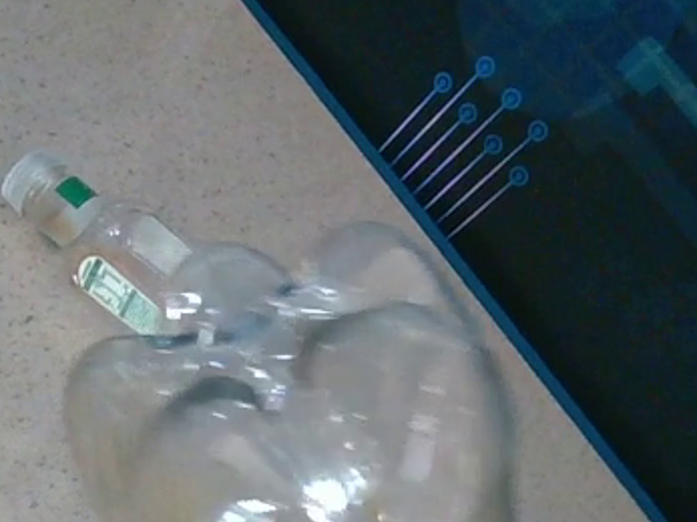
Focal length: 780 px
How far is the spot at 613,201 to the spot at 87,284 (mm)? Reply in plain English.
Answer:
The spot at 87,284 lies at a distance from the spot at 613,201 of about 440 millimetres.
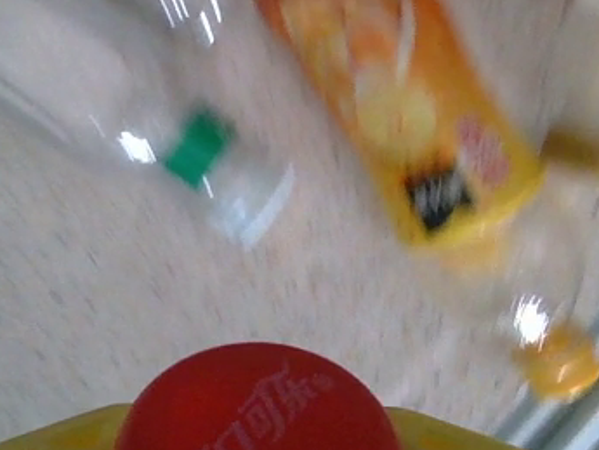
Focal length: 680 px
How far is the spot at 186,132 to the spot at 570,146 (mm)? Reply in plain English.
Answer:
The spot at 570,146 lies at a distance from the spot at 186,132 of about 148 millimetres.
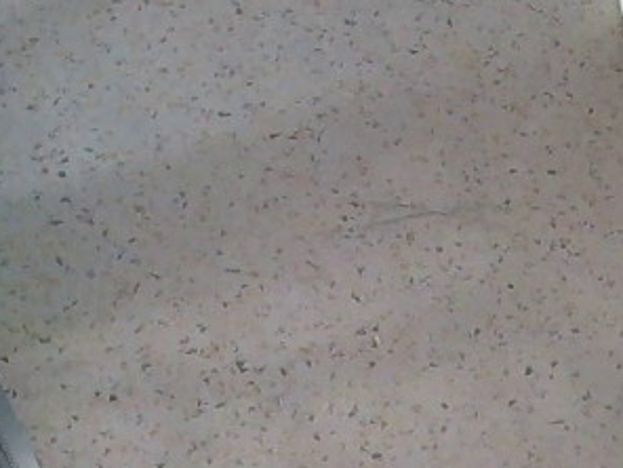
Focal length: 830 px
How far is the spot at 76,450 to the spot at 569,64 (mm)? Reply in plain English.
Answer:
The spot at 569,64 lies at a distance from the spot at 76,450 of about 287 millimetres.
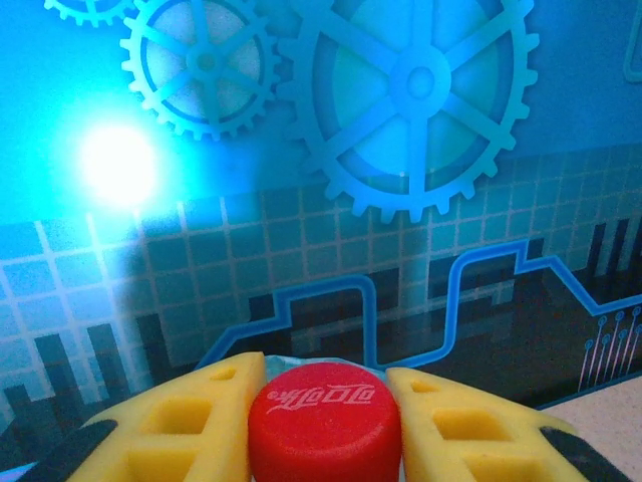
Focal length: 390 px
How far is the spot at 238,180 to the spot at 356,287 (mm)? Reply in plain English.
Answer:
The spot at 356,287 lies at a distance from the spot at 238,180 of about 179 millimetres.
